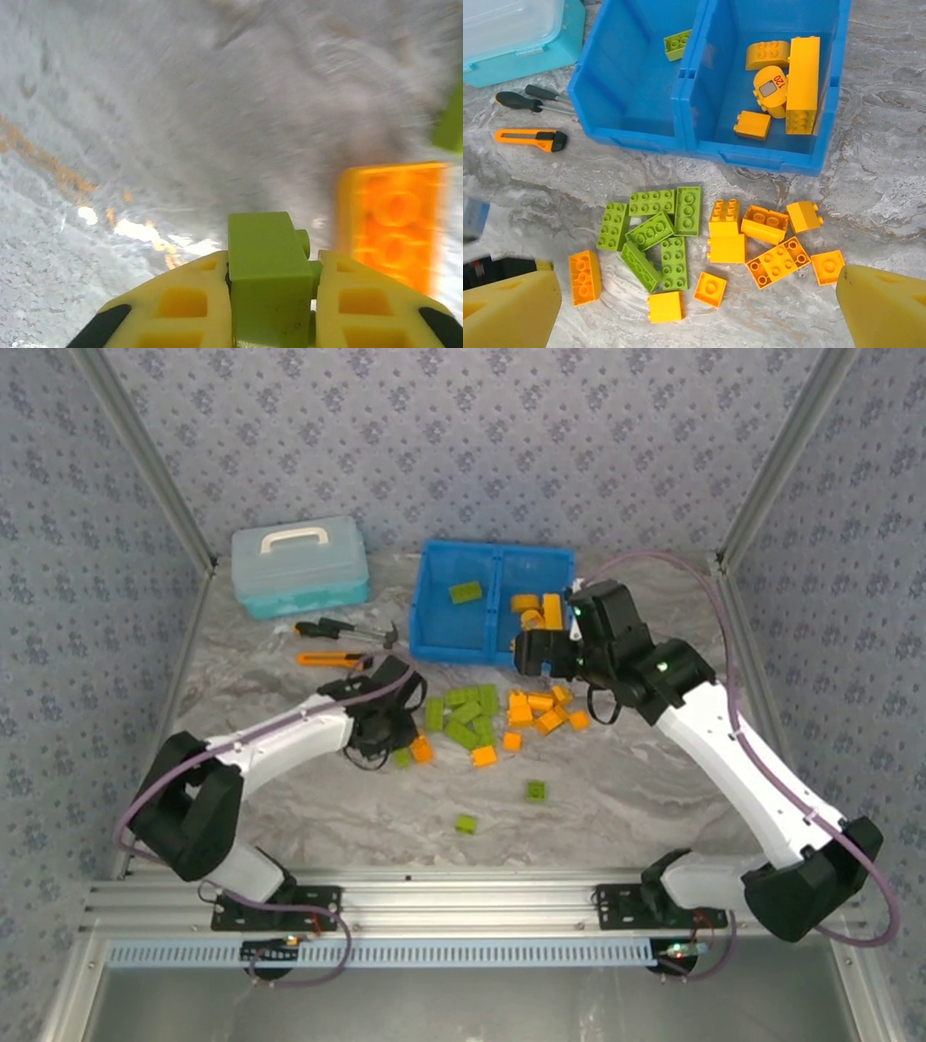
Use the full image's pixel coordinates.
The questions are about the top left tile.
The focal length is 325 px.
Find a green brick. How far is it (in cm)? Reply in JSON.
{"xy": [263, 253], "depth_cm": 7.9}
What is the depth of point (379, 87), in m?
0.122
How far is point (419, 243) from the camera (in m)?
0.115
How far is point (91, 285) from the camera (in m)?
0.121
